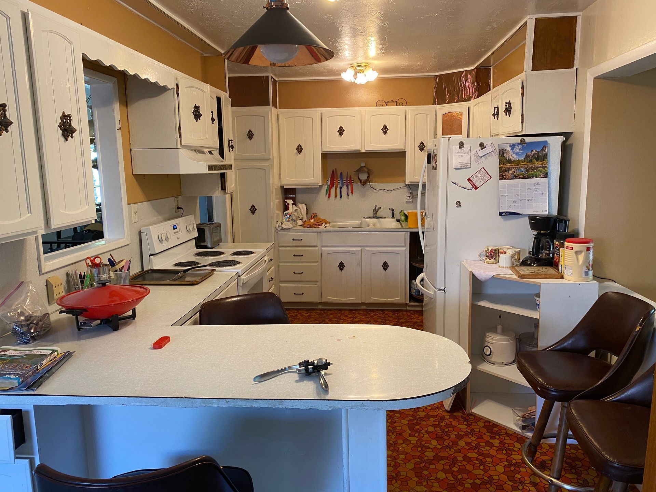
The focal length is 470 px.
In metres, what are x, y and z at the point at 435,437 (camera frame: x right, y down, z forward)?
(0.61, 1.08, 2.67)

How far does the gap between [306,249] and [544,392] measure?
3.22 m

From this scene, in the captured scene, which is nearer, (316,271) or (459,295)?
(459,295)

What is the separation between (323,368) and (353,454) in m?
0.26

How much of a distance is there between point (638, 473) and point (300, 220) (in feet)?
13.6

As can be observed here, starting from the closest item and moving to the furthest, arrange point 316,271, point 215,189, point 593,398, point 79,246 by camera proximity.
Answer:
point 593,398
point 79,246
point 215,189
point 316,271

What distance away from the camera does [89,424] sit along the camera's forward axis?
1.64 meters

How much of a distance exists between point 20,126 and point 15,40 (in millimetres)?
276

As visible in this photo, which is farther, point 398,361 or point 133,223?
point 133,223

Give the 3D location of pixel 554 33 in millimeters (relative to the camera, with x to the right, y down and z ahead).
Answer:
(1408, -1323, 2951)

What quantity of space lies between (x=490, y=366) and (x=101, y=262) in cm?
228

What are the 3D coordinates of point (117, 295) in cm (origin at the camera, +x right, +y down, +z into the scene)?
(-86, 20, 192)

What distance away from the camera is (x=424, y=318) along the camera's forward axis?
12.5 feet

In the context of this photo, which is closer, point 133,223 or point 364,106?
point 133,223

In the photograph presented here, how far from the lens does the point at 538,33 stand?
2973mm

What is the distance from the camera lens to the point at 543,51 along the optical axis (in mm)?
2973

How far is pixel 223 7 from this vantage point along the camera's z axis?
9.37 ft

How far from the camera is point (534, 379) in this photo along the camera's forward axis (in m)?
2.05

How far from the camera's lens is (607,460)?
4.73ft

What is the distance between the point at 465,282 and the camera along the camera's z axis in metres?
2.89

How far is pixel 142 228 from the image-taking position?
9.91 ft

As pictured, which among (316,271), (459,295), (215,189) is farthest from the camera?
(316,271)

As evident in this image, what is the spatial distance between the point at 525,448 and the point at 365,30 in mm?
2816
